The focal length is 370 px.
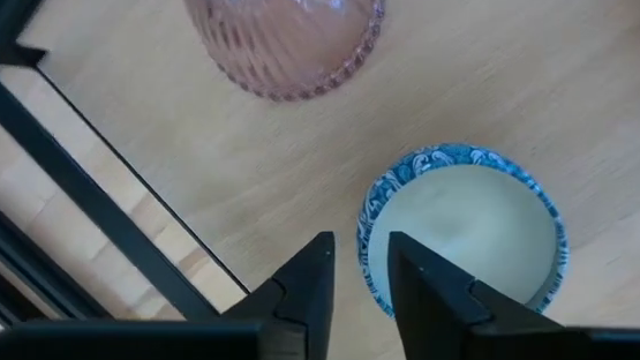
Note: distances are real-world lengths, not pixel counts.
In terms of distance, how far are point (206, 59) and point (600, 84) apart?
0.457 ft

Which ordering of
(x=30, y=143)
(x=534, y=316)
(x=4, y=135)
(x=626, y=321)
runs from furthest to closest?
(x=4, y=135)
(x=626, y=321)
(x=30, y=143)
(x=534, y=316)

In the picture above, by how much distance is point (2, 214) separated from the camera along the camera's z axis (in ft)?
1.121

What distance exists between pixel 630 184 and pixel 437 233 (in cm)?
7.5

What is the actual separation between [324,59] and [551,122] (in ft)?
0.273

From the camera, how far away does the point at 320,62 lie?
13.6cm

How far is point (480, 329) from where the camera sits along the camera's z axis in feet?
0.183

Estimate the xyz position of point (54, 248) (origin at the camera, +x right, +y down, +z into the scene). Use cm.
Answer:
(-24.4, 6.3, 34.3)

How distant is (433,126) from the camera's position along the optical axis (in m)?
0.135

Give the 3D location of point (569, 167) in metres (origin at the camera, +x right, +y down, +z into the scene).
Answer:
(0.089, -0.004, 0.131)

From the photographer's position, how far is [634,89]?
0.403 feet

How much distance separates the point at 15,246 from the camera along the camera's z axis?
33.4 centimetres

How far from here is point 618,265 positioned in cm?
27.5

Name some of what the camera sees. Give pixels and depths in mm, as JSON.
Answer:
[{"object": "blue patterned bowl", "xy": [459, 237], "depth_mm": 117}]

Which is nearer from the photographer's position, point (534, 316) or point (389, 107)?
point (534, 316)

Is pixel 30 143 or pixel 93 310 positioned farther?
pixel 93 310

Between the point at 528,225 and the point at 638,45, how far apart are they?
0.236 feet

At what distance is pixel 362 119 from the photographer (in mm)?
138
